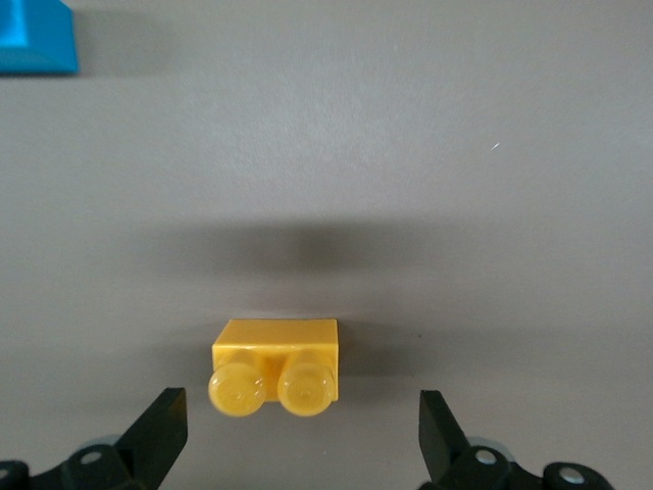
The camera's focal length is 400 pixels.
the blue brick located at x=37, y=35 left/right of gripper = left
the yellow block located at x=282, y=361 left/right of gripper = left
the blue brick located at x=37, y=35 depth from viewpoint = 17 cm
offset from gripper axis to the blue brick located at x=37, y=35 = left by 12 cm / up by 16 cm
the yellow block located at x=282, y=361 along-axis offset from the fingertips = 3 cm
